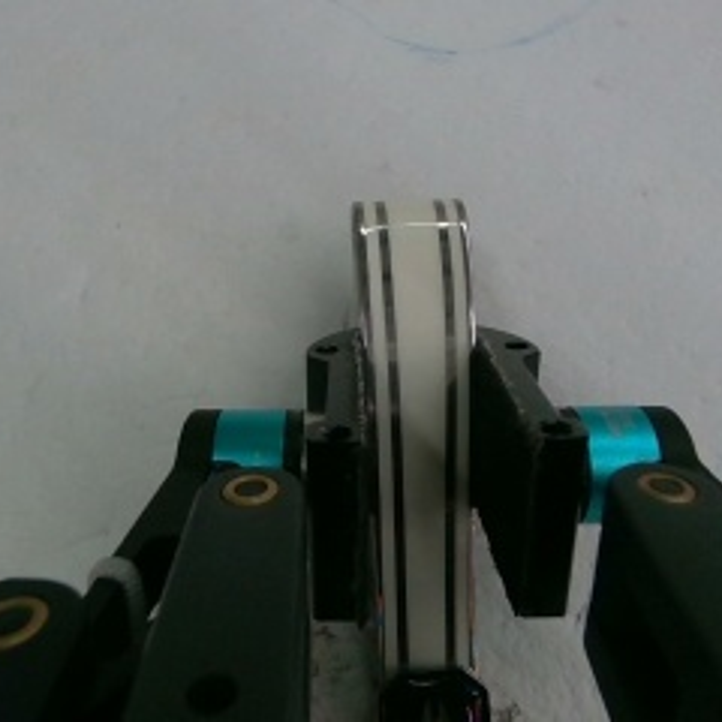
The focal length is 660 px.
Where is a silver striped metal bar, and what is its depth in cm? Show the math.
Position in the image: (407, 236)
Edges: (408, 206), (440, 665)
Size in the image = sqrt((440 - 408)^2 + (665 - 206)^2) = 460 px
Physical size ≈ 6.0 cm
Depth = focal length * physical size / size in the image = 660 * 6.0 / 460 = 8.6 cm
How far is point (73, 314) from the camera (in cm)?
11.4
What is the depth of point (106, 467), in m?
0.108
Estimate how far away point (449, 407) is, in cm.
8.2
